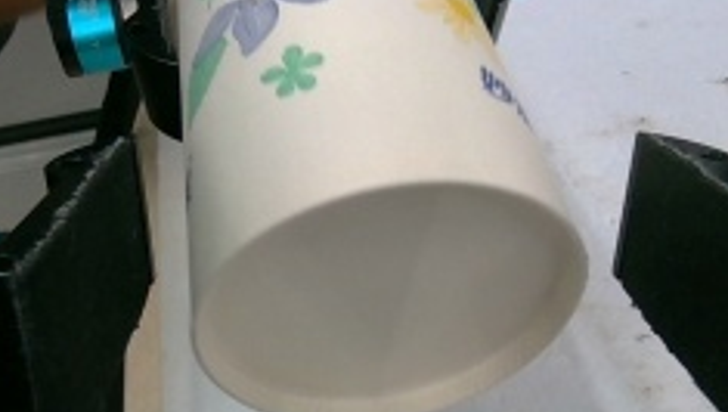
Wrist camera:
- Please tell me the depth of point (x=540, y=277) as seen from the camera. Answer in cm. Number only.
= 9.2
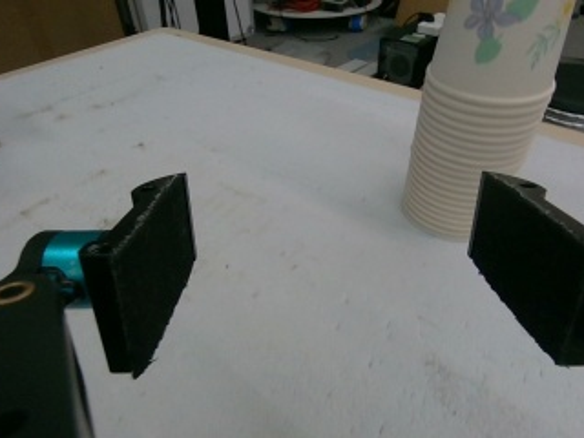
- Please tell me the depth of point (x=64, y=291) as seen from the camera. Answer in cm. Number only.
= 7.7
